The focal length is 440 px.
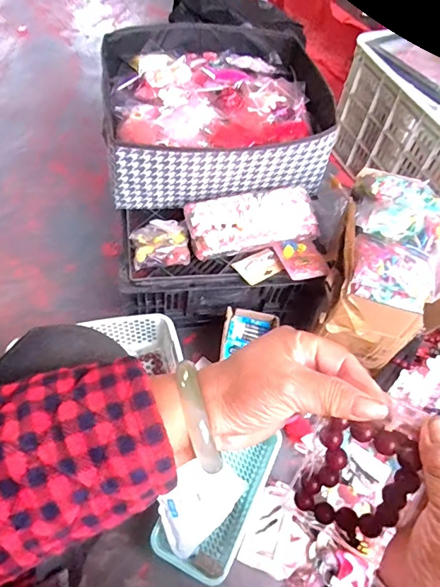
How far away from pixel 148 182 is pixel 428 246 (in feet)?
1.57

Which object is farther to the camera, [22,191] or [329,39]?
[329,39]

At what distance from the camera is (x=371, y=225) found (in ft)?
2.35

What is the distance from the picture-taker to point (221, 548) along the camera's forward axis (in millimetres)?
718

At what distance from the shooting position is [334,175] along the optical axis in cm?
128.2

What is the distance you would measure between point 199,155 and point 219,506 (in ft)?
1.88

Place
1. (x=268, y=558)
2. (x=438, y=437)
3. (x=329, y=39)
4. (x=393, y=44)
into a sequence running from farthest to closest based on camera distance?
(x=329, y=39), (x=393, y=44), (x=268, y=558), (x=438, y=437)

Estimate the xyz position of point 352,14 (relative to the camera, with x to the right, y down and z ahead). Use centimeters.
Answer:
(44.3, -93.2, 146.2)

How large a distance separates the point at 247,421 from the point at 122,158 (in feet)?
1.85

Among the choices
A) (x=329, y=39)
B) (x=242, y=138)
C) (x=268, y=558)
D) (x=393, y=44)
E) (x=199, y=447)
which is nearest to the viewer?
(x=199, y=447)

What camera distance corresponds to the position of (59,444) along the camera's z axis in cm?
25.1

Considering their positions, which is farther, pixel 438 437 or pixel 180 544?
pixel 180 544

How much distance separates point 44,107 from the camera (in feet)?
4.32

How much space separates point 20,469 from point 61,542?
0.178 feet

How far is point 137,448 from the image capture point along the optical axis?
25.2cm

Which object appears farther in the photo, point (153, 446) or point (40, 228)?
point (40, 228)

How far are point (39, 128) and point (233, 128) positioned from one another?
2.441 ft

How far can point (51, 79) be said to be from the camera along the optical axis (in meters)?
1.38

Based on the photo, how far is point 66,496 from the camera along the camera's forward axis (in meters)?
0.25

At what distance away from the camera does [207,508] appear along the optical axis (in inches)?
27.62

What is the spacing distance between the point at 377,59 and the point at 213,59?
0.40 meters

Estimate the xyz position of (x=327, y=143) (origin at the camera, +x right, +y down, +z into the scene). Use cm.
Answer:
(18.7, -26.3, 76.4)

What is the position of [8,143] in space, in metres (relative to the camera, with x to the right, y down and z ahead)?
(-0.565, -0.401, 1.168)
